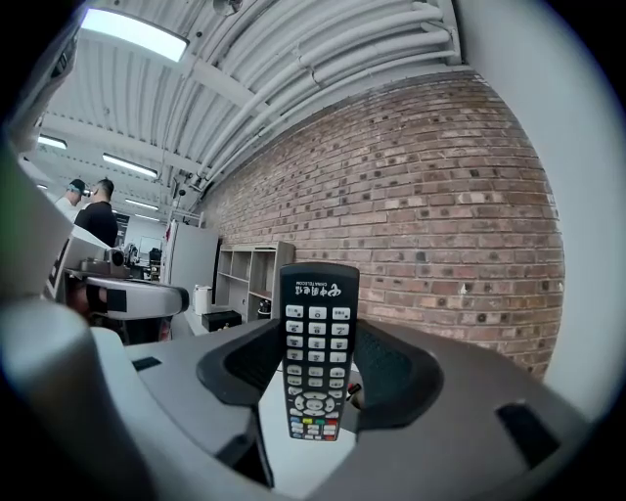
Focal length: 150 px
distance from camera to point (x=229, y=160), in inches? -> 66.8 inches
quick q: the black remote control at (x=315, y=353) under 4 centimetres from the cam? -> no
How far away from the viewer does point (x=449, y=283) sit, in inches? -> 17.8 inches
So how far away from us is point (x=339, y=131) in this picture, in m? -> 0.874 metres
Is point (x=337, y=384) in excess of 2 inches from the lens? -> yes
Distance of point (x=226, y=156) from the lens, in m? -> 1.620 metres
